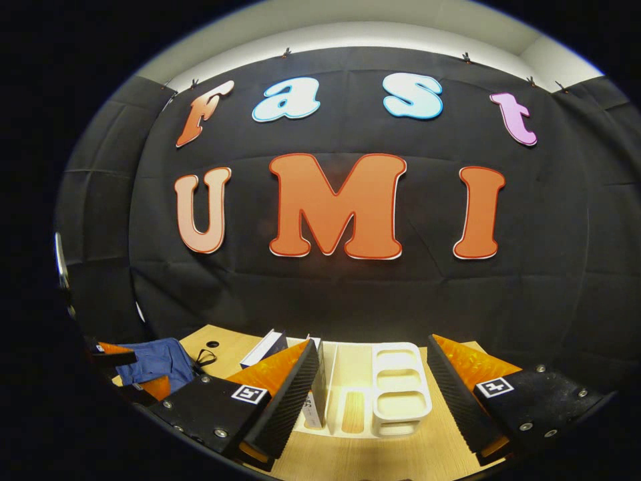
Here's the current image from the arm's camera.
Out of the surface at (485, 246) and the bookshelf at (400, 391), the one further from the camera is the surface at (485, 246).
Out of the surface at (268, 345) and the surface at (201, 148), the one further from the camera is the surface at (201, 148).
Out of the surface at (451, 233) and the surface at (275, 210), the one further from the camera is the surface at (275, 210).
Taking depth into account, the surface at (477, 135) and the bookshelf at (400, 391) are 29.0 inches apart.
Between the surface at (275, 210) and the surface at (360, 205), the distance is 9.0 inches.
The depth of the surface at (477, 135) is 16.4 inches.
In this image, the depth of the surface at (360, 205) is roughly 19.8 inches.
